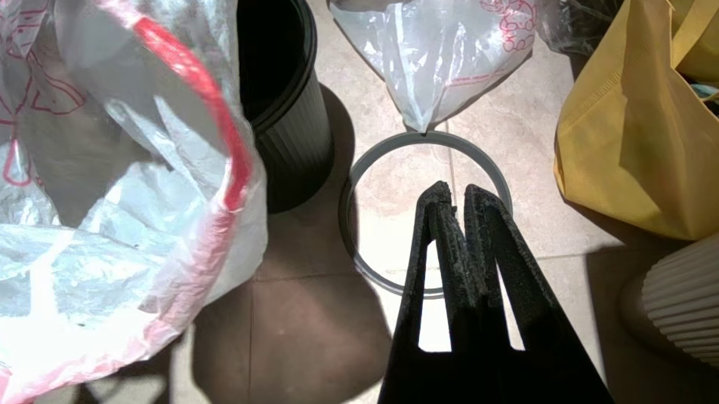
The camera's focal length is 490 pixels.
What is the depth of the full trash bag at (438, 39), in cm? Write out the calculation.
Actual size ≈ 29.6 cm
Edges: (347, 39), (534, 39)
Apparent size = 534 - 347 = 187 px
Depth = focal length × actual size / apparent size = 490 × 29.6 / 187 = 77.6 cm
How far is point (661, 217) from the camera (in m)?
0.59
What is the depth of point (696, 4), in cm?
47.8
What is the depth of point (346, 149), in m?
0.75
